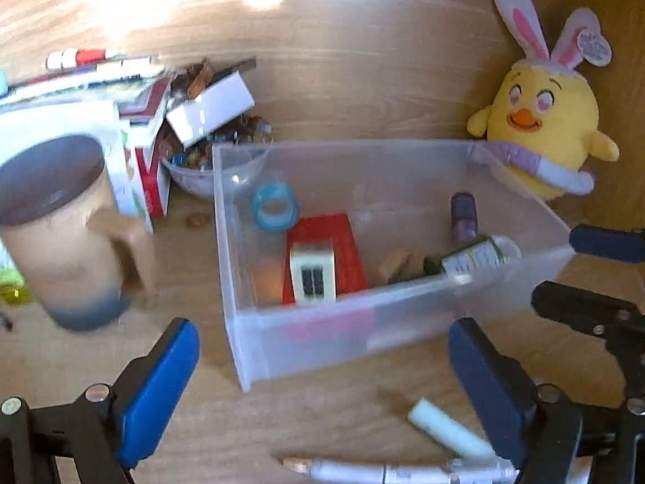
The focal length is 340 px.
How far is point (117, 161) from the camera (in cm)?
21.6
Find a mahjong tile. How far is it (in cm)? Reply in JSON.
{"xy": [311, 278], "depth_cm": 19.2}
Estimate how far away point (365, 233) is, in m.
0.309
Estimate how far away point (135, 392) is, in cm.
6.8
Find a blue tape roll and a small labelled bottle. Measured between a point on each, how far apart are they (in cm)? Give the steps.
Blue tape roll: at (275, 207), depth ≈ 29.2 cm
Small labelled bottle: at (478, 253), depth ≈ 22.6 cm
Gap across the image ≈ 15.5 cm
Depth gap = 29.2 - 22.6 = 6.6 cm
Straight-line distance = sqrt(gap across the image^2 + depth gap^2) = sqrt(15.5^2 + 6.6^2) = 16.8 cm
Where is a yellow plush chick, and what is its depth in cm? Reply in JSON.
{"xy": [541, 130], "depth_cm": 31.9}
